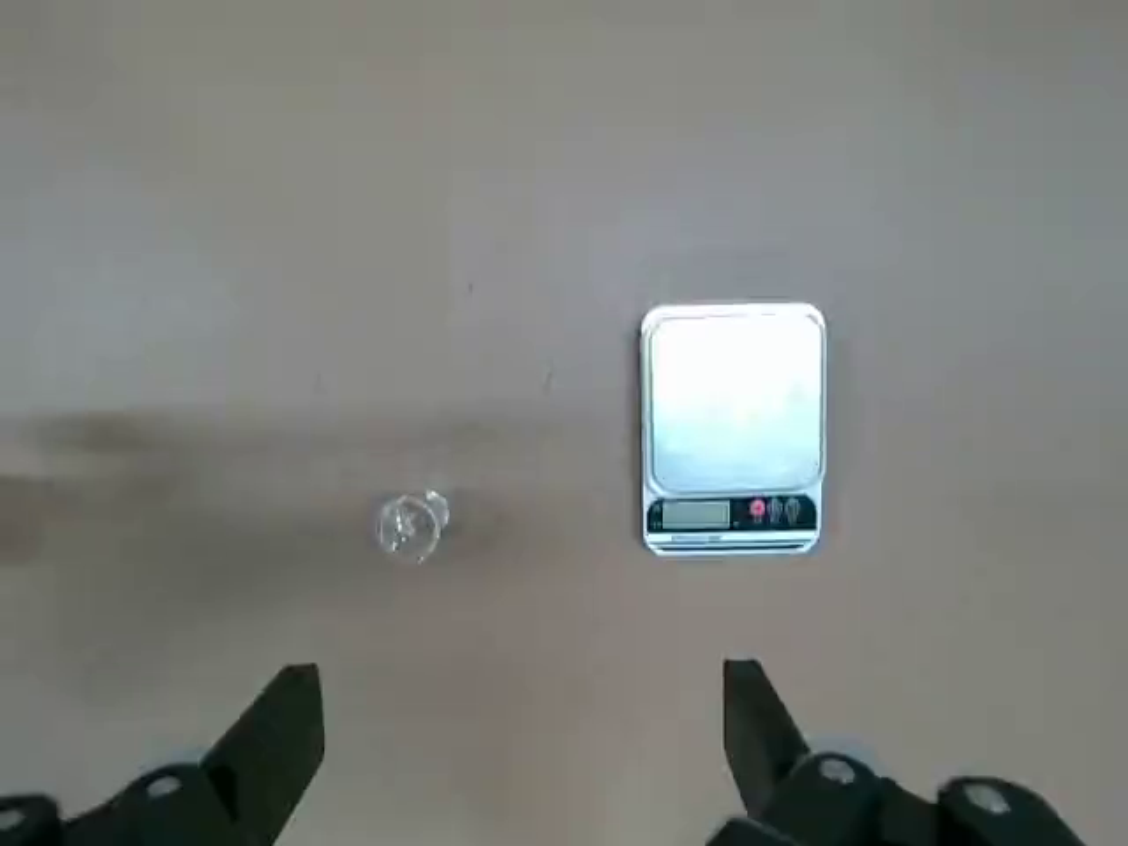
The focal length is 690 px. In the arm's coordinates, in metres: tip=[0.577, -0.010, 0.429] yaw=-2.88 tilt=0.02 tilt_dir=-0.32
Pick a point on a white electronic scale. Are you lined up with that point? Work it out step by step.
White electronic scale: pixel (734, 430)
Going straight down, the gripper lands at: (566, 438)
Offset right in the image ~ 0.133 m
Offset up in the image ~ 0.010 m
Image right, in the arm's axes = (cos(yaw), sin(yaw)) = (cos(-2.88), sin(-2.88)) = (-0.966, -0.259)
Image up, in the arm's axes = (-sin(yaw), cos(yaw)) = (0.259, -0.966)
Move = offset right * image right + offset up * image up = 0.133 * (-0.966, -0.259) + 0.010 * (0.259, -0.966) = (-0.126, -0.044) m
New position = tip + move = (0.577, -0.010) + (-0.126, -0.044) = (0.451, -0.054) m
Length of the move = sqrt((-0.126)**2 + (-0.044)**2) = 0.133 m
Lined up (within 0.02 m)? 0.133 >= 0.02, so no
